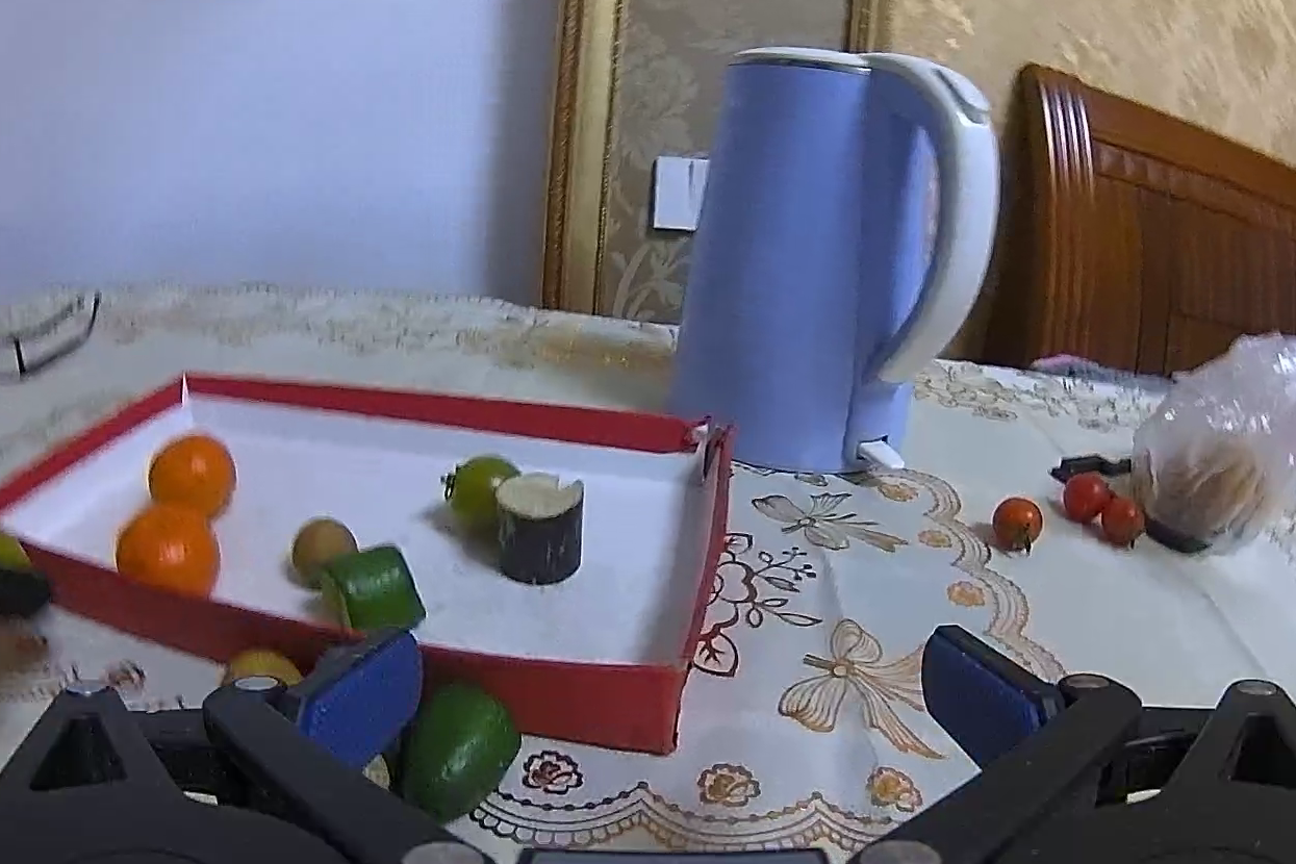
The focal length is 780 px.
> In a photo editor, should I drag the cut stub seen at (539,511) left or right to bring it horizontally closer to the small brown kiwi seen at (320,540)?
left
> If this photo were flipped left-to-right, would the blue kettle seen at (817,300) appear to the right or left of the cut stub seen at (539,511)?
left
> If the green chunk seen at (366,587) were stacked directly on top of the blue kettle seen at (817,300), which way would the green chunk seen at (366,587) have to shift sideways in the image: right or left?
right
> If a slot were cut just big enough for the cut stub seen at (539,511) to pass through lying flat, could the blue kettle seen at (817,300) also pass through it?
no
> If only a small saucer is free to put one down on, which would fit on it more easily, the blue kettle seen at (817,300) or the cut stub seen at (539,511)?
the cut stub
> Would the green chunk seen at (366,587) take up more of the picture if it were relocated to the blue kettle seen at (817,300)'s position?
no
